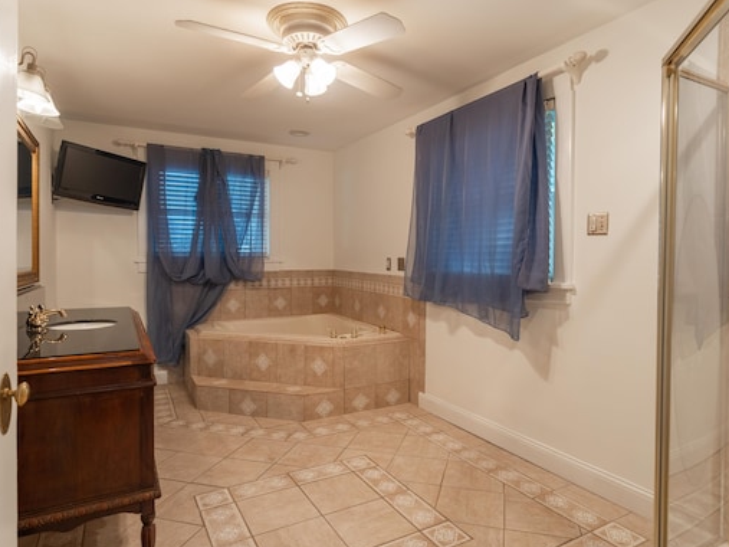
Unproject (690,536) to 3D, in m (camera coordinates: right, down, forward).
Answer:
(1.08, 0.87, 1.43)

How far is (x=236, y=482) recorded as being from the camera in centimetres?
235

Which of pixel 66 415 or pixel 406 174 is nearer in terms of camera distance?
pixel 66 415

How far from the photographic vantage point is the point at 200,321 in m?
4.20

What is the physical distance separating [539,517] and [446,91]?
8.46 ft

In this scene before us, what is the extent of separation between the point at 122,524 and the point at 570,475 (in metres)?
2.17

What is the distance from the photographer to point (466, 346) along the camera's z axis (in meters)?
3.05

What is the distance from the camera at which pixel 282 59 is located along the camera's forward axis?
8.44 ft

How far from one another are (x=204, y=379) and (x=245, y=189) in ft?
5.95

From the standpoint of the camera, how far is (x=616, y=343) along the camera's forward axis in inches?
82.6

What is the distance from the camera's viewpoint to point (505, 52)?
95.9 inches

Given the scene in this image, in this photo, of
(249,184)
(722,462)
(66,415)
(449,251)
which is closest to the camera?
(722,462)

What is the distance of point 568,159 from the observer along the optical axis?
2313 mm

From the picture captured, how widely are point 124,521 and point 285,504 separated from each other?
2.29 ft

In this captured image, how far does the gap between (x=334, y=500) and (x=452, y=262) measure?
1588mm

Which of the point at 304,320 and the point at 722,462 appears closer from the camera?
the point at 722,462

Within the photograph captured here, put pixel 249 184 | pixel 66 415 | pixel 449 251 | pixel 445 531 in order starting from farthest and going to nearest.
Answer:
pixel 249 184
pixel 449 251
pixel 445 531
pixel 66 415

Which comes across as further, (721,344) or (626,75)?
(626,75)

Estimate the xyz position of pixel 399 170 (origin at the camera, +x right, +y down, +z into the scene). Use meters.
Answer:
(0.30, -0.87, 3.75)

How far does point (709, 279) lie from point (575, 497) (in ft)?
4.68

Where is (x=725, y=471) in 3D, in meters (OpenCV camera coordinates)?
(0.88, 0.48, 1.05)

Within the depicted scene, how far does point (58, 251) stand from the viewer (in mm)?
3799

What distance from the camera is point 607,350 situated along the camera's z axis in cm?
214
